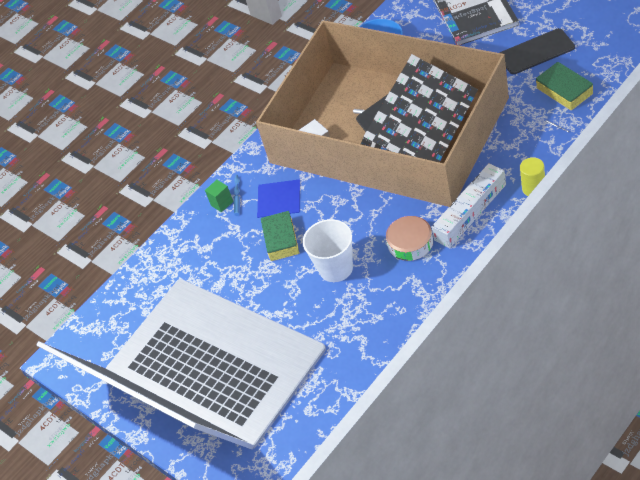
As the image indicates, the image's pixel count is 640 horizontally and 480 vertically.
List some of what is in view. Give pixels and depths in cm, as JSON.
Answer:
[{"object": "tile", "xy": [278, 198], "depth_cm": 246.3}, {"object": "sponge", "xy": [564, 85], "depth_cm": 246.8}]

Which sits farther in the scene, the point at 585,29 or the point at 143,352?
the point at 585,29

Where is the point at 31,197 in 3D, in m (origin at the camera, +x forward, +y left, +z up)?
(3.757, 0.866, 0.128)

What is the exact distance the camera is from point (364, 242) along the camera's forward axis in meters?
2.356

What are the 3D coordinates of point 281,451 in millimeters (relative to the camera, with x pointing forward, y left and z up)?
(2109, 65, -356)

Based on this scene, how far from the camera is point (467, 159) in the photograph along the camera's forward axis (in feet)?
7.805

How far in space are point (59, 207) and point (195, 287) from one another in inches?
57.96

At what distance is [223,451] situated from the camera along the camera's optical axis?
2.130 m

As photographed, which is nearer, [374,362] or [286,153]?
[374,362]

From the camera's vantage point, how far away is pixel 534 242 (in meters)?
2.025

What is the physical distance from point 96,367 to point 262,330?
1.010 ft

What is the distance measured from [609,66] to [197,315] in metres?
0.967

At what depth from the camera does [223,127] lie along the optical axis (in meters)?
3.786

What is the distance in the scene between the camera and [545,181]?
1.994 metres

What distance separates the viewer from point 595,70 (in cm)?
251.8

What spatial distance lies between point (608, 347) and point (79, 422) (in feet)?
4.586

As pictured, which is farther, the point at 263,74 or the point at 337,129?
the point at 263,74

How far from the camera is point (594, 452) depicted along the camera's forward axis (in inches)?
109.56
